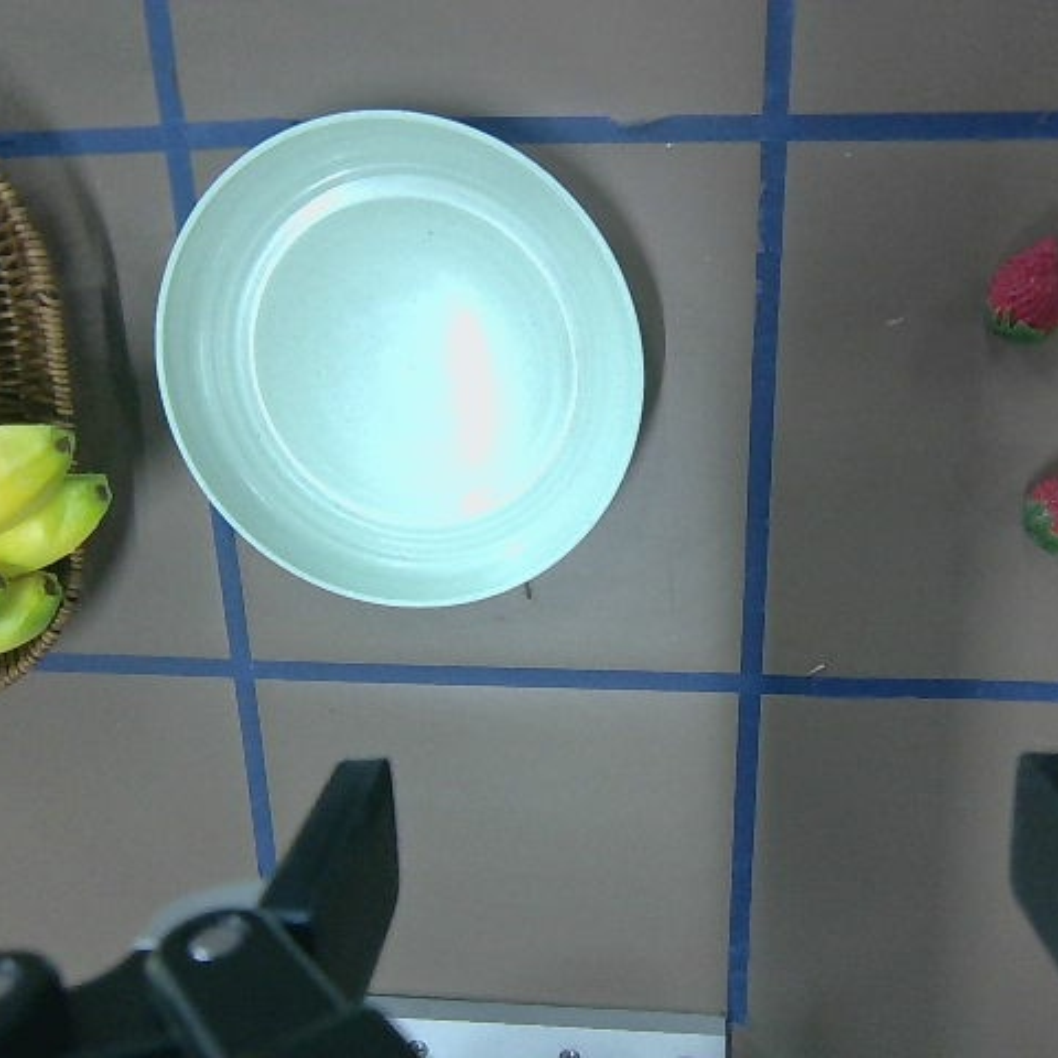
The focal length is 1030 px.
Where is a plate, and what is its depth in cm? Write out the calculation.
Pixel: (402, 362)
Endpoints: (400, 113), (400, 605)
Size in pixels = 605 - 113 = 492 px
Actual size ≈ 19.4 cm
Distance from the camera = focal length * actual size / size in pixels = 1030 * 19.4 / 492 = 40.6 cm
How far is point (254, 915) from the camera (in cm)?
10.4
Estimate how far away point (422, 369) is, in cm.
42.5
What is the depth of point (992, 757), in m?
0.469
